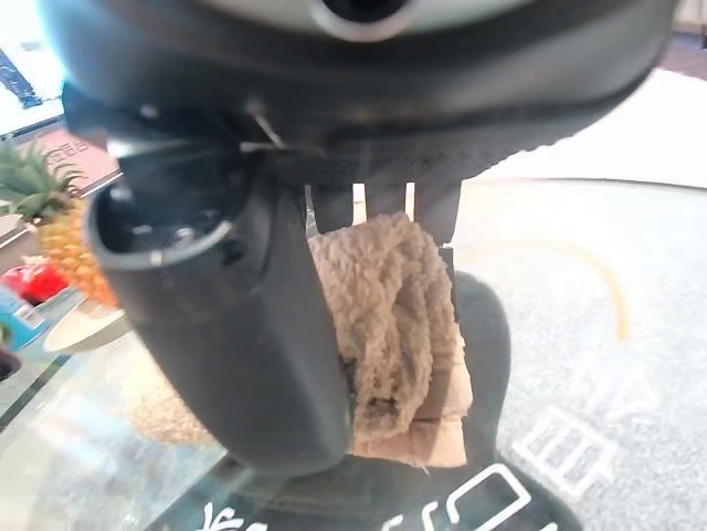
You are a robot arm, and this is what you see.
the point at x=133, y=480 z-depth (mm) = 205
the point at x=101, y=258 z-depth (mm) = 45
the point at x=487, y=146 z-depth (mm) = 57
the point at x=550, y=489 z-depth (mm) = 105
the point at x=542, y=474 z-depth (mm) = 109
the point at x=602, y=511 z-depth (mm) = 95
